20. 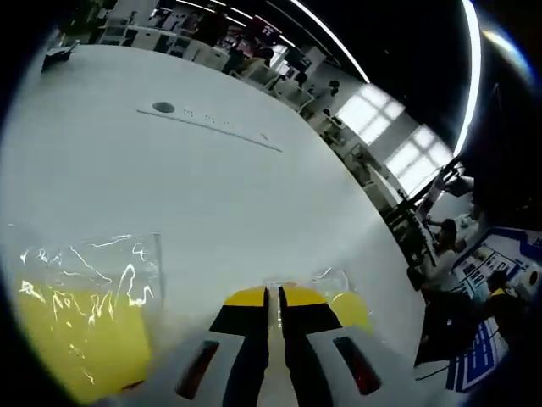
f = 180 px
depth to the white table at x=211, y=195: 182 millimetres.
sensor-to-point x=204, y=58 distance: 1741 millimetres.
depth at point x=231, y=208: 188 millimetres.
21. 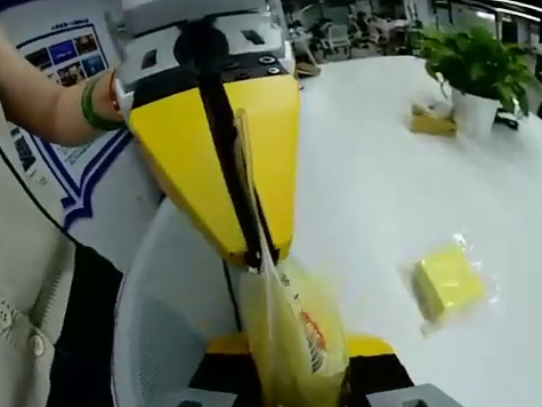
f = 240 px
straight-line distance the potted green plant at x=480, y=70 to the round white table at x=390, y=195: 398 millimetres.
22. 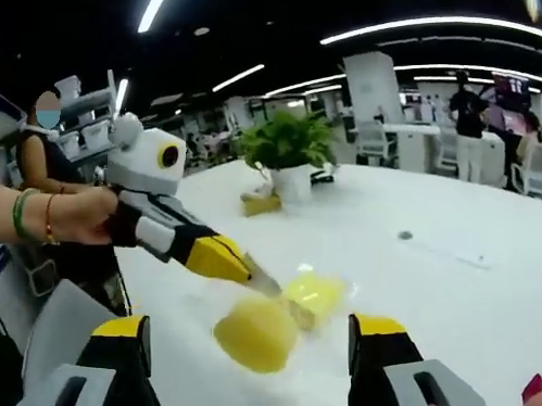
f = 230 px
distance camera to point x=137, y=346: 66 millimetres.
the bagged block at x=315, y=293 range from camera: 337 millimetres.
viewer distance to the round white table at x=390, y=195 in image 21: 426 millimetres.
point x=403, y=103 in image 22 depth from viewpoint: 4678 millimetres.
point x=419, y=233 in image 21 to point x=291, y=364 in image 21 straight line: 376 millimetres.
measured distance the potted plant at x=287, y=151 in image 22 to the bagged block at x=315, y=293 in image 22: 498 millimetres.
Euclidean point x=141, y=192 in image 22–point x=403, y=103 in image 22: 6199 millimetres.
